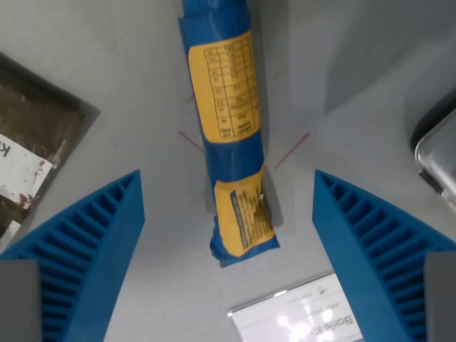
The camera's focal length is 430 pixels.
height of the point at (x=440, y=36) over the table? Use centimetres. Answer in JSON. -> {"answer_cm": 0.0}
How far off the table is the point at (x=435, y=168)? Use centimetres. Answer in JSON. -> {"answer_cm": 2.2}
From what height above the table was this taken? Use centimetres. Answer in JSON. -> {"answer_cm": 24.3}
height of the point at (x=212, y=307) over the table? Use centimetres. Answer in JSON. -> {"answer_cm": 0.0}
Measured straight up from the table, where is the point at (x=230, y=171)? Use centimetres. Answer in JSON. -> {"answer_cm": 3.2}
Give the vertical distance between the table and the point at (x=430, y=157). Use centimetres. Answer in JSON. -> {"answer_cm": 2.2}
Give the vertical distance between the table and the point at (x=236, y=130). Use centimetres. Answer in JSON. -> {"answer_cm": 3.3}
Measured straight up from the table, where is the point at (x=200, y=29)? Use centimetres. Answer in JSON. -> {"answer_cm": 2.9}
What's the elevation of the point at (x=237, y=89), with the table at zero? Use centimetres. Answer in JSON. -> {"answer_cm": 3.3}
